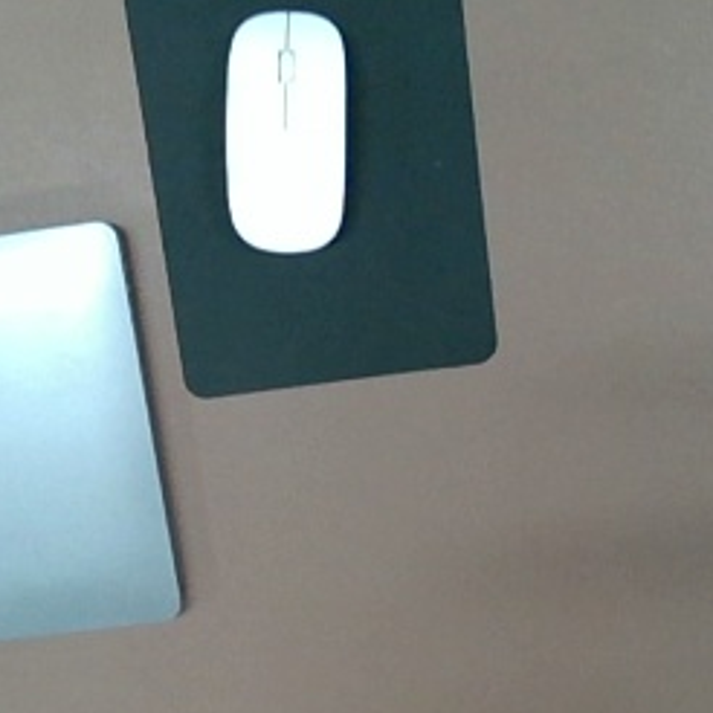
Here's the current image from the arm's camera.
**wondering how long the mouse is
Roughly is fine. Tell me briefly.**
About 4 inches.

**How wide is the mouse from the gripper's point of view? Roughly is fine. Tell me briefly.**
About 2 inches, judging by the image.

